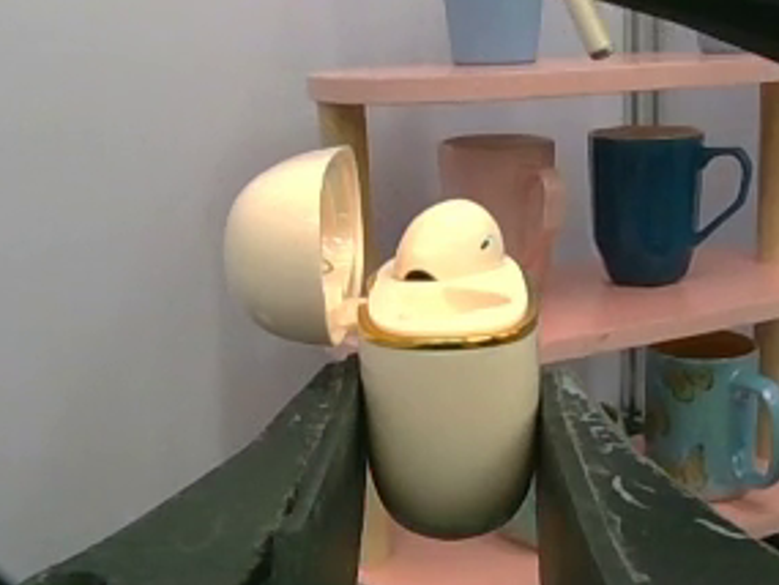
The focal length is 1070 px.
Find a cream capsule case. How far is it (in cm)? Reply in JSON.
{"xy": [446, 315], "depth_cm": 12.4}
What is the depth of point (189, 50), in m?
0.752
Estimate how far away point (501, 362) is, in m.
0.123
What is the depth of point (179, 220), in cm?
76.9
